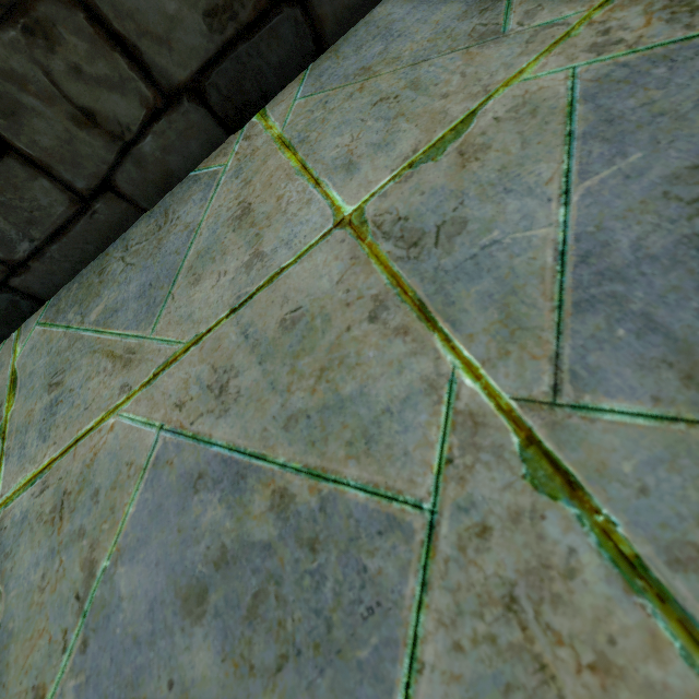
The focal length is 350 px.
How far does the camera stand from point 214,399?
767 millimetres

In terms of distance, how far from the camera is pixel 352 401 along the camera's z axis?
627mm

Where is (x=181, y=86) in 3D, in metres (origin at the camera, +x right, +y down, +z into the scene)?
(-0.52, -0.81, 1.08)

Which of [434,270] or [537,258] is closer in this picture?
[537,258]

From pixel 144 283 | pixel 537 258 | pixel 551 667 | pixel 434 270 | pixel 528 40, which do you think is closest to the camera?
pixel 551 667

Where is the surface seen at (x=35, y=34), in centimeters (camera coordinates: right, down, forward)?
(-78, -78, 87)

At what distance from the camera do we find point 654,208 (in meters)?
0.54

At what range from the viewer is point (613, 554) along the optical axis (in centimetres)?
41

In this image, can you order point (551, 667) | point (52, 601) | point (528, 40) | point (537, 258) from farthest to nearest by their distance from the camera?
1. point (528, 40)
2. point (52, 601)
3. point (537, 258)
4. point (551, 667)

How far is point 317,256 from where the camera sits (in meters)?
0.81

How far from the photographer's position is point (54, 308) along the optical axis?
127 centimetres

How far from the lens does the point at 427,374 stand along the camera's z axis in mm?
590

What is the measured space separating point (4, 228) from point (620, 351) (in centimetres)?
163

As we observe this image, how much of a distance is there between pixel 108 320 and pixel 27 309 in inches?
19.8

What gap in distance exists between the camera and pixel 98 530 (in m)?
0.75

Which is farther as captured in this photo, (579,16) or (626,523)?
(579,16)

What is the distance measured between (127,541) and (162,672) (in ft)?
0.80

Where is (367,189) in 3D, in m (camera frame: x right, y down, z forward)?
(0.04, -0.38, 0.83)

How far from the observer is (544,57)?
767 millimetres

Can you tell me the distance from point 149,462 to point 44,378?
0.63 metres

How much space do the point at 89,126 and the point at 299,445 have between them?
3.77ft

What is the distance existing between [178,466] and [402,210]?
0.73 meters

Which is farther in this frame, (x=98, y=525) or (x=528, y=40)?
(x=528, y=40)
